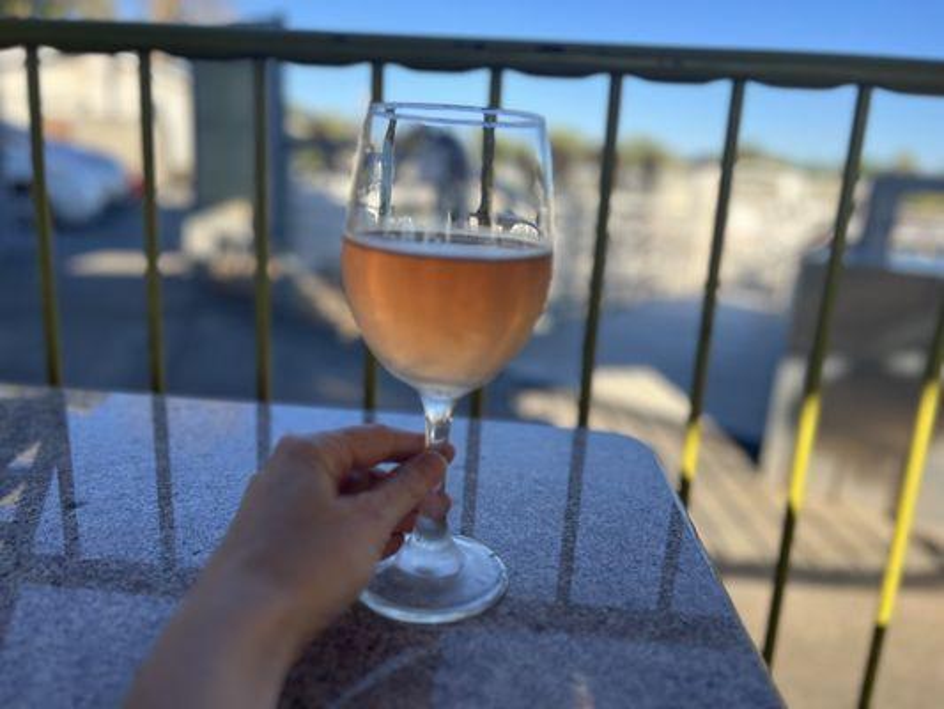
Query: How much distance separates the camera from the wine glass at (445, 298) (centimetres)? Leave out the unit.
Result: 42.1
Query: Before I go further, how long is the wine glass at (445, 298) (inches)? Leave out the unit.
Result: 7.7
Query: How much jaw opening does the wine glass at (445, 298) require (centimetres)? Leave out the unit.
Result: 7.4
